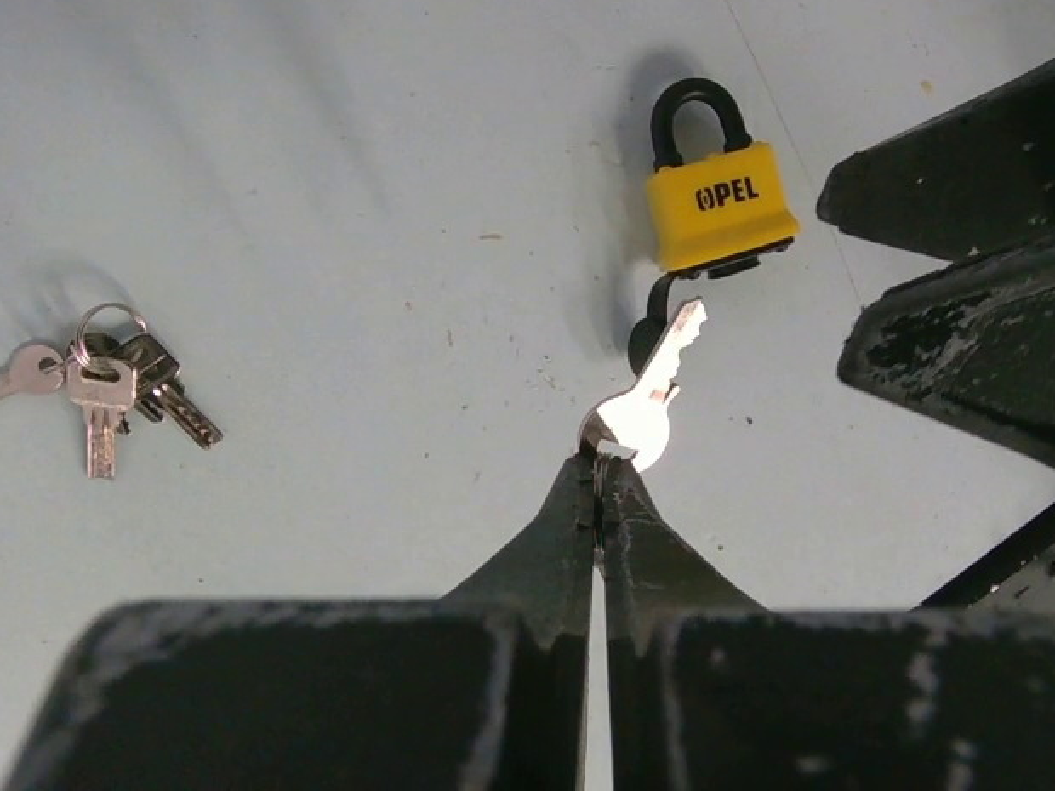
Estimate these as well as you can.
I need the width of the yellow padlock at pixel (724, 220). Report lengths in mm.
46 mm

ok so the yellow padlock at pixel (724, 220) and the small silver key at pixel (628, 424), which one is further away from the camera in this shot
the yellow padlock

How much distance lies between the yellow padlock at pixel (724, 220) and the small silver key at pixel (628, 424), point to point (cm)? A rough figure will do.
12 cm

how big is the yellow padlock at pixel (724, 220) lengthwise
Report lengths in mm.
67 mm

